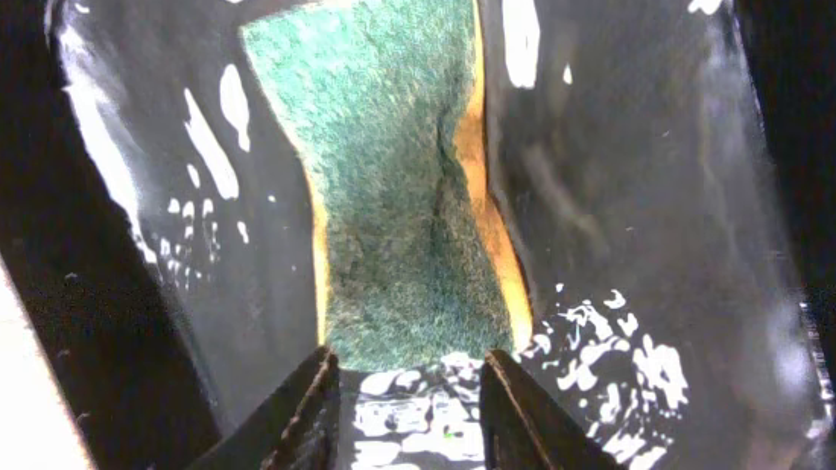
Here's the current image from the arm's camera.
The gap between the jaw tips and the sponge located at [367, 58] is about 8.1 centimetres.
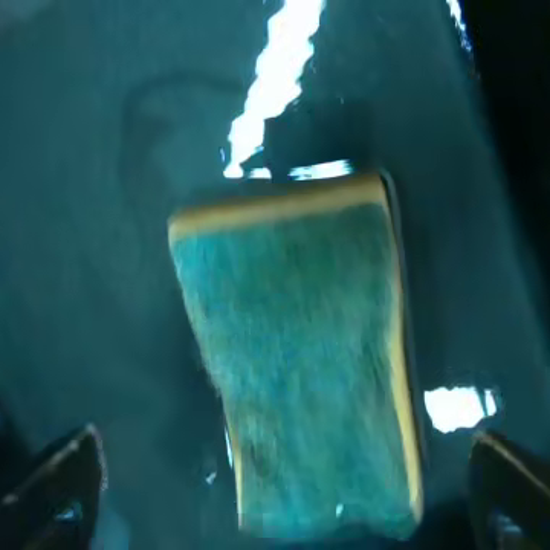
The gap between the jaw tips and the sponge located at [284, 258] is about 4.6 centimetres.
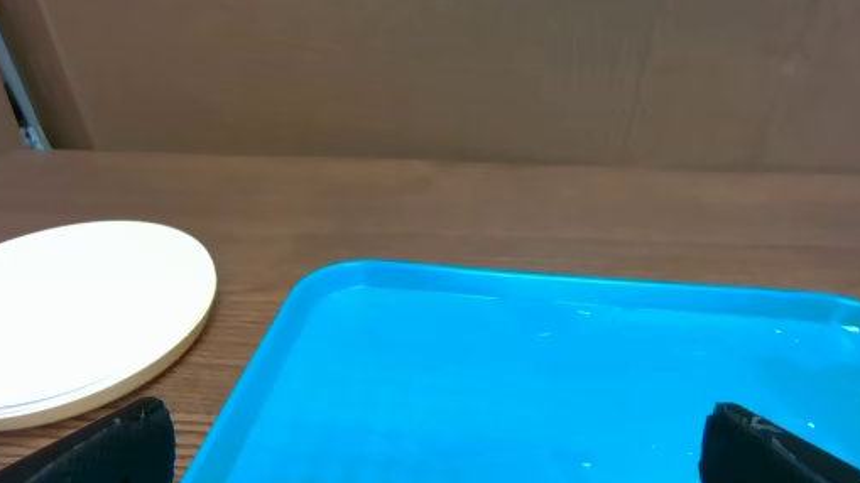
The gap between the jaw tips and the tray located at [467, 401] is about 22.5 centimetres.
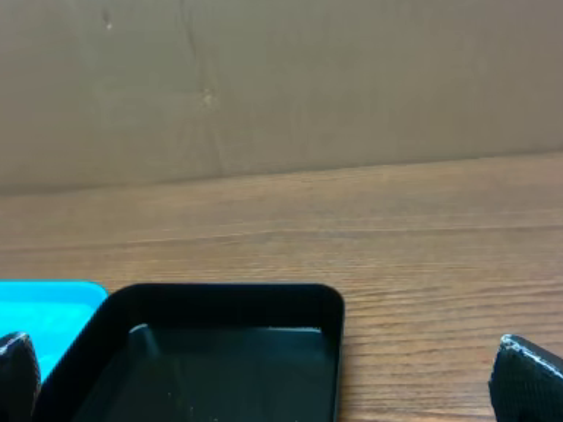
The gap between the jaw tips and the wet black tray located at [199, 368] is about 27.1 centimetres.
